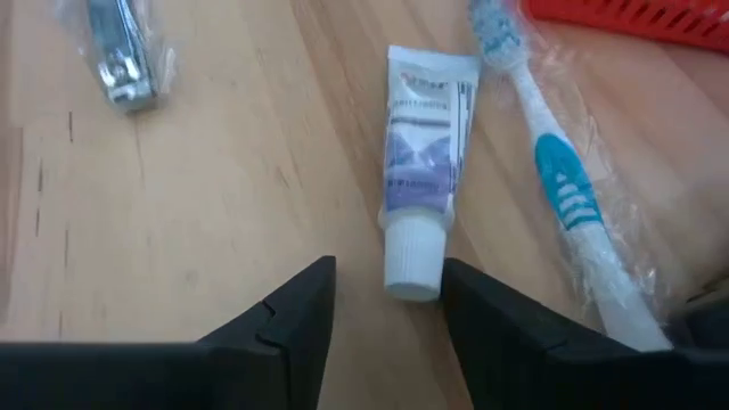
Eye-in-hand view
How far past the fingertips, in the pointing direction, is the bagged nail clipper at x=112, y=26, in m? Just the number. 0.063
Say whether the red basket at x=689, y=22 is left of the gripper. No.
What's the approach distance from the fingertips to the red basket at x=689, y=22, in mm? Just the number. 64
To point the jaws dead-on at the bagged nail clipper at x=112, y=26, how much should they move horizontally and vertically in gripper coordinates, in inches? left: 4.3, then up: 2.8
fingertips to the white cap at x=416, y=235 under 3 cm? Yes.
